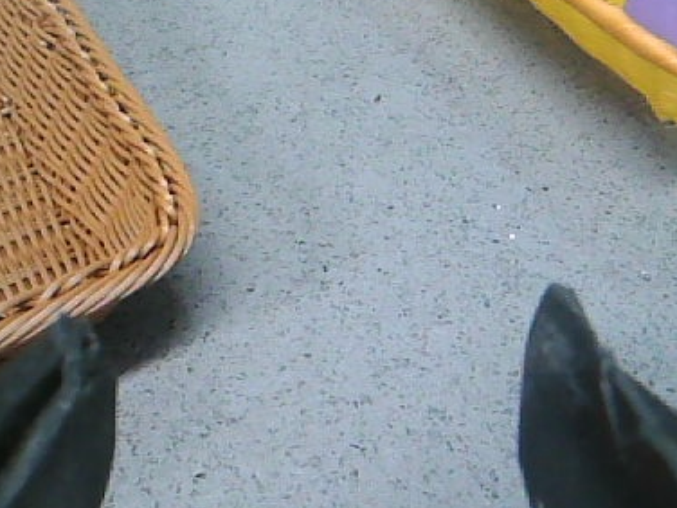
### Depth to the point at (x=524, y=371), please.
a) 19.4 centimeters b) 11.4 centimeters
b) 11.4 centimeters

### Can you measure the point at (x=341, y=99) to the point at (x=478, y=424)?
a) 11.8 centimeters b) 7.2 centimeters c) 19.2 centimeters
c) 19.2 centimeters

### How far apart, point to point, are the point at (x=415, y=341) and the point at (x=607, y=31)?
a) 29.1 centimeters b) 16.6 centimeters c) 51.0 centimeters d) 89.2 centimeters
b) 16.6 centimeters

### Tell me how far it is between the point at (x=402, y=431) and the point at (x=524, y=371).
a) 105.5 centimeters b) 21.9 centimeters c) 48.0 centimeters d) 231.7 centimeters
b) 21.9 centimeters

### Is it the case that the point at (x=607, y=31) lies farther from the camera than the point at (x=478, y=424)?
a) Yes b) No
a) Yes

